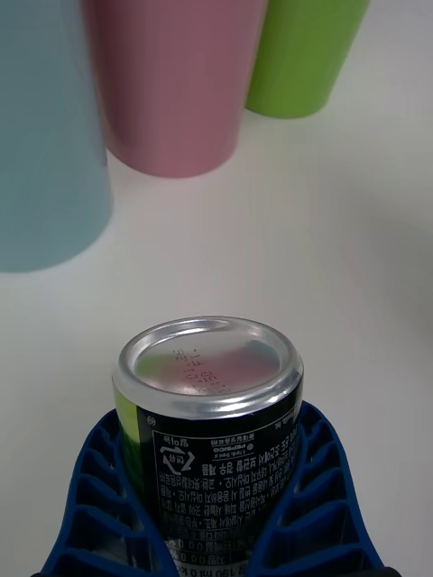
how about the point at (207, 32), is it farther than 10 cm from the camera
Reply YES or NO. YES.
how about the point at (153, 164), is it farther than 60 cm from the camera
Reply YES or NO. NO.
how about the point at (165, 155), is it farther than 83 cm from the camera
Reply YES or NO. NO.
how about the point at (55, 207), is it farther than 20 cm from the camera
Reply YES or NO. YES.
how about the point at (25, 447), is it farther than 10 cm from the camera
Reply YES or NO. YES.
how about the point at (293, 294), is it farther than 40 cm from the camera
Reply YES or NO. NO.
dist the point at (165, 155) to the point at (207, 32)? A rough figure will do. That's roughly 11 cm.
